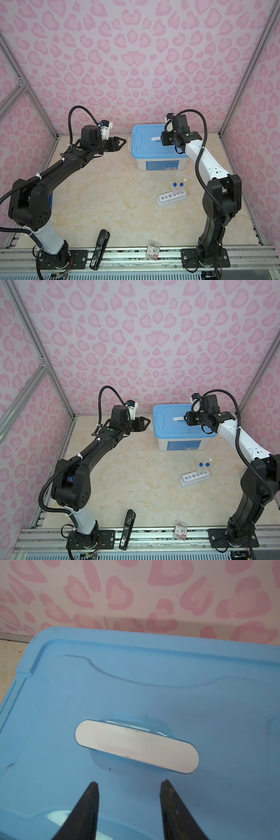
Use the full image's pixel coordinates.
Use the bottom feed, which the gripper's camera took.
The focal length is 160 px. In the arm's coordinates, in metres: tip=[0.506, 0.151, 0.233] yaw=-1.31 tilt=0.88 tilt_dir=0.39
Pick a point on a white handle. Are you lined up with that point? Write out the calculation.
White handle: pixel (136, 746)
Spot straight below the gripper: (134, 784)
Gap right in the picture ~ 0.002 m
Gap up in the picture ~ 0.028 m
Picture right, in the arm's axes = (cos(yaw), sin(yaw)) = (cos(-1.31), sin(-1.31)) = (0.258, -0.966)
Picture up, in the arm's axes = (-sin(yaw), cos(yaw)) = (0.966, 0.258)
Move = gap right * picture right + gap up * picture up = 0.002 * (0.258, -0.966) + 0.028 * (0.966, 0.258) = (0.028, 0.005) m
Goal = tip + move = (0.506, 0.151) + (0.028, 0.005) = (0.534, 0.156) m
Distance to move = sqrt(0.028**2 + 0.005**2) = 0.028 m
Lined up (within 0.02 m)? 0.028 >= 0.02, so no
